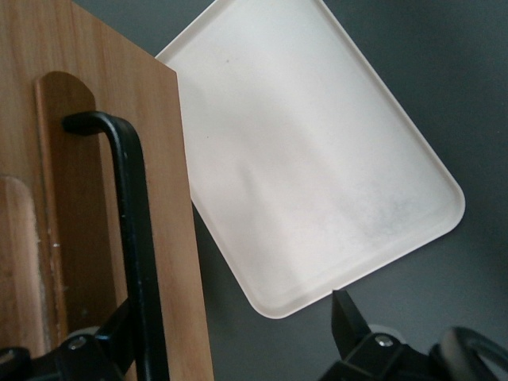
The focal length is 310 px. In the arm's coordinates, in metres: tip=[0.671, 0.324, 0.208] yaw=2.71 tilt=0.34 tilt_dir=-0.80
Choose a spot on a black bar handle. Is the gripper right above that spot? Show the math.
Black bar handle: pixel (145, 313)
Spot straight below the gripper: (309, 232)
Error right in the image: about -0.023 m
Error up in the image: about 0.005 m, after correcting for the viewing angle (in raw pixels, the point is below the landing spot)
Image right, in the arm's axes = (cos(yaw), sin(yaw)) = (cos(2.71), sin(2.71)) = (-0.908, 0.418)
Image up, in the arm's axes = (-sin(yaw), cos(yaw)) = (-0.418, -0.908)
Move = error right * image right + error up * image up = -0.023 * (-0.908, 0.418) + 0.005 * (-0.418, -0.908) = (0.019, -0.014) m
Goal = tip + move = (0.671, 0.324) + (0.019, -0.014) = (0.690, 0.310) m
Length of the move = sqrt(0.019^2 + (-0.014)^2) = 0.024 m
Lined up (within 0.02 m)? 0.024 >= 0.02, so no
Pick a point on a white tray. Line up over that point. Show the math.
White tray: pixel (318, 184)
Spot straight below the gripper: (309, 232)
Error right in the image: about 0.012 m
Error up in the image: about 0.057 m
Image right, in the arm's axes = (cos(yaw), sin(yaw)) = (cos(2.71), sin(2.71)) = (-0.908, 0.418)
Image up, in the arm's axes = (-sin(yaw), cos(yaw)) = (-0.418, -0.908)
Move = error right * image right + error up * image up = 0.012 * (-0.908, 0.418) + 0.057 * (-0.418, -0.908) = (-0.035, -0.047) m
Goal = tip + move = (0.671, 0.324) + (-0.035, -0.047) = (0.636, 0.277) m
Length of the move = sqrt((-0.035)^2 + (-0.047)^2) = 0.059 m
Lined up already (within 0.02 m)? 0.059 >= 0.02, so no
